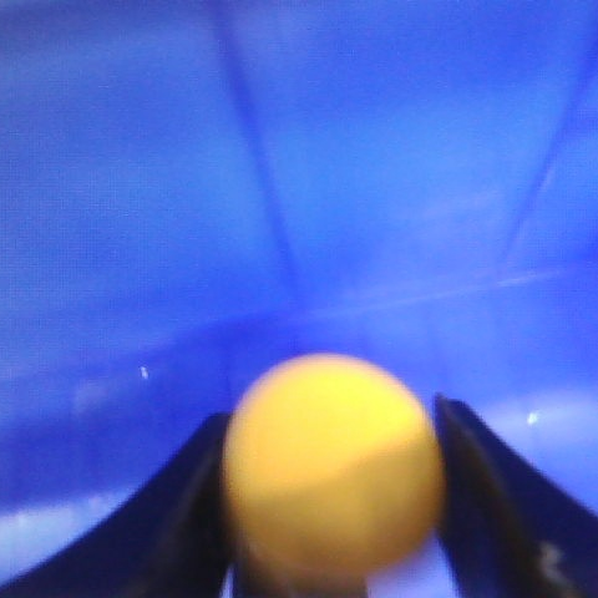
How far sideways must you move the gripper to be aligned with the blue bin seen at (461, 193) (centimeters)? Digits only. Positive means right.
3.2
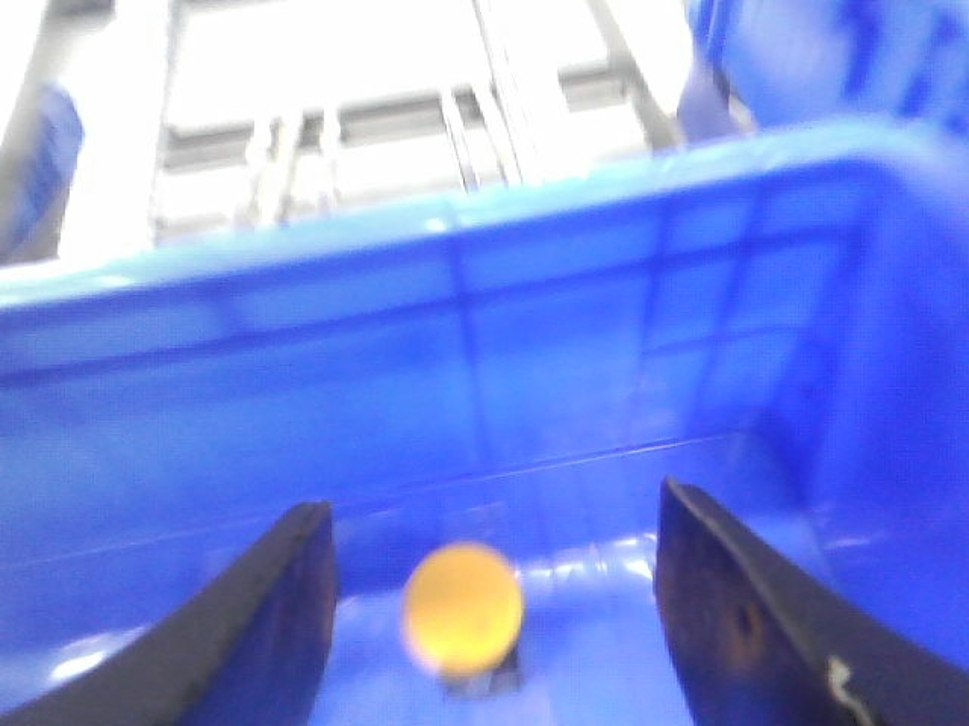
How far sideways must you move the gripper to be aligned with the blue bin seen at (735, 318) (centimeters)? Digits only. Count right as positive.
9.3
